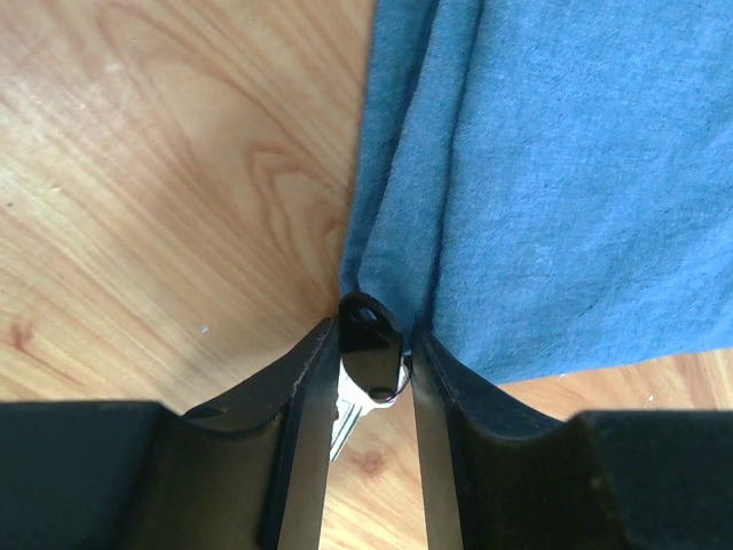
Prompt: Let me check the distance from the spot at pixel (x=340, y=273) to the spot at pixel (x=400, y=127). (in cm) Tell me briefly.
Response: About 5 cm, straight-line.

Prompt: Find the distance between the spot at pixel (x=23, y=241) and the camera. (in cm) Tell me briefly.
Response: The depth is 11 cm.

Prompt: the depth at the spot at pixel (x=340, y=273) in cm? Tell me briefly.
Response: Its depth is about 14 cm.

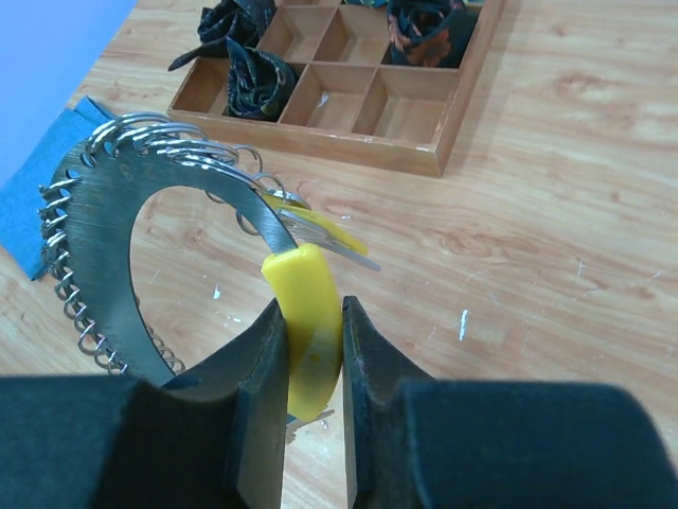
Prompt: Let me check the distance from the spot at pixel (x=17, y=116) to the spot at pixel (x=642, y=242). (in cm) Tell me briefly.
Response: About 89 cm, straight-line.

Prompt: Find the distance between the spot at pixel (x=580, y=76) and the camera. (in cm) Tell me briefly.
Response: The depth is 39 cm.

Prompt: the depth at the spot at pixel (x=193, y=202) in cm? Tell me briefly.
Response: Its depth is about 50 cm.

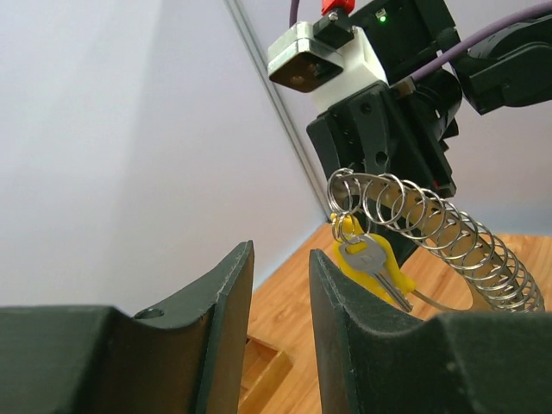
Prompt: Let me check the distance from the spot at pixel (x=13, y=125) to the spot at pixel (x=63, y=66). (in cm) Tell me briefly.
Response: About 15 cm, straight-line.

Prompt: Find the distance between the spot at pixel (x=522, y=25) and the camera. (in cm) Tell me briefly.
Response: The depth is 23 cm.

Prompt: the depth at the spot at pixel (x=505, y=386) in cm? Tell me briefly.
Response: Its depth is about 3 cm.

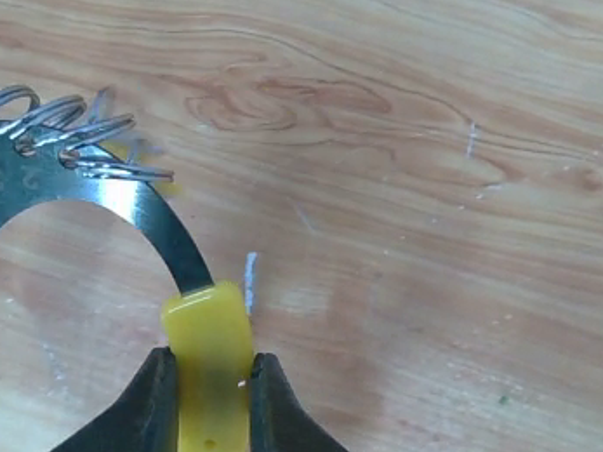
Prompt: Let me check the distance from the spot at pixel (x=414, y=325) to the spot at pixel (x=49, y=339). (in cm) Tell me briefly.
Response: About 15 cm, straight-line.

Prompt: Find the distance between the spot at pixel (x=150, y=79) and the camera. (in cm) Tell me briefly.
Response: The depth is 28 cm.

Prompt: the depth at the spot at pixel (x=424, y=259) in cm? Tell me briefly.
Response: Its depth is about 27 cm.

